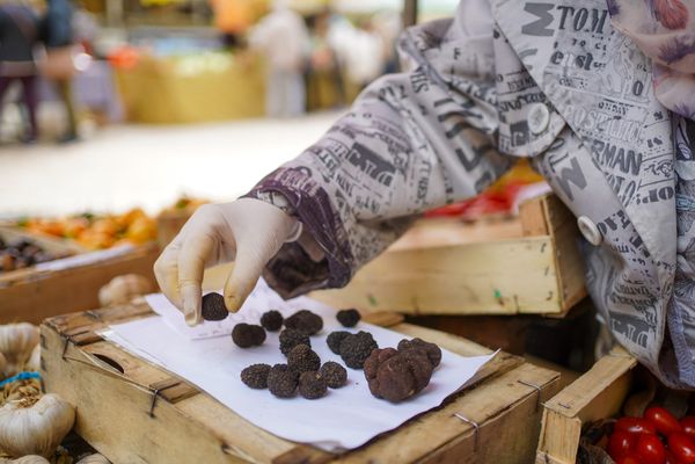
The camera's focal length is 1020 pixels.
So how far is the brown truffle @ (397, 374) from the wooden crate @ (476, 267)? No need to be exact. 14 in
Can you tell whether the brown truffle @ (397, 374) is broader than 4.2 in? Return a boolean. False
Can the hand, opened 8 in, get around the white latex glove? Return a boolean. True
